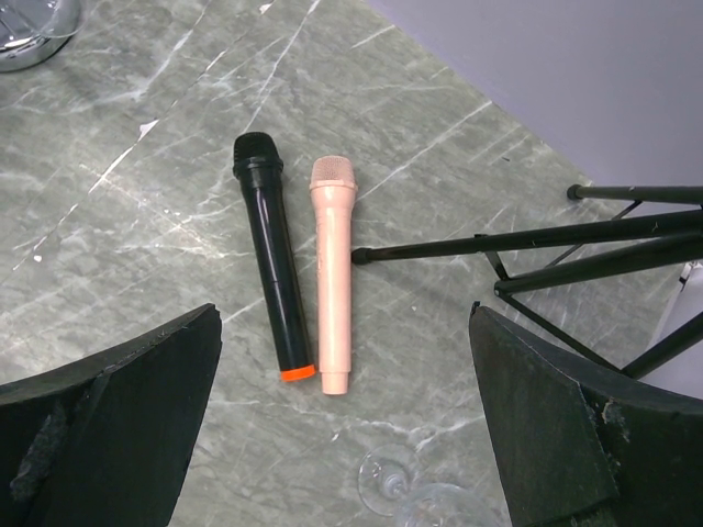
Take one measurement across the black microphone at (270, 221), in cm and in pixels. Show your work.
Real size ≈ 24.1 cm
Edges: (250, 132), (307, 377)
Apparent size = √((307 - 250)² + (377 - 132)²) = 252 px
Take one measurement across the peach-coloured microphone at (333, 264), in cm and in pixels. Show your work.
Real size ≈ 23.2 cm
Edges: (333, 156), (333, 394)
Apparent size = 394 - 156 = 238 px
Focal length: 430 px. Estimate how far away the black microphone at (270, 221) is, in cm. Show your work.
Distance = focal length × real size / apparent size = 430 × 24.1 / 252 = 41.1 cm
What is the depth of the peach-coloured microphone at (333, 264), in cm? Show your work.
Distance = focal length × real size / apparent size = 430 × 23.2 / 238 = 41.9 cm
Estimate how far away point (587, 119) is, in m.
0.480
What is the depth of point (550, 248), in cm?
51.2
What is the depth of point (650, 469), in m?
0.056
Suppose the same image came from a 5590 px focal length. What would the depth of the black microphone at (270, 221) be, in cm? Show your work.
Distance = focal length × real size / apparent size = 5590 × 24.1 / 252 = 534.6 cm
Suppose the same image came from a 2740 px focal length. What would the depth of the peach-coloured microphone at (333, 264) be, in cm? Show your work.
Distance = focal length × real size / apparent size = 2740 × 23.2 / 238 = 267.1 cm
